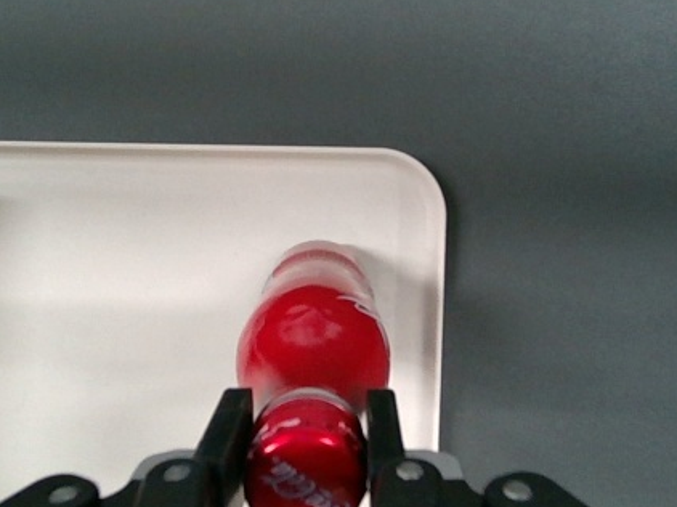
**Question:** Not the pixel distance, the real one: how far is pixel (x=255, y=326) from pixel (x=50, y=63)? Report lengths in cm.
**Answer:** around 24.5 centimeters

**Question:** Depth to pixel (x=523, y=450), please. Report lengths in cm.
**Answer:** around 32.1 centimeters

**Question:** Please tell me the depth of pixel (x=466, y=472) as seen from the camera. Report lengths in cm.
**Answer:** around 32.4 centimeters

**Question:** Distance of pixel (x=573, y=61) from the lens? Report lengths in cm.
**Answer:** around 31.3 centimeters

**Question:** Which has the lower depth value, pixel (x=459, y=373) or pixel (x=255, y=326)?
**Answer:** pixel (x=255, y=326)

**Question:** Give me the depth of pixel (x=291, y=385). Report lengths in cm.
**Answer:** around 17.1 centimeters

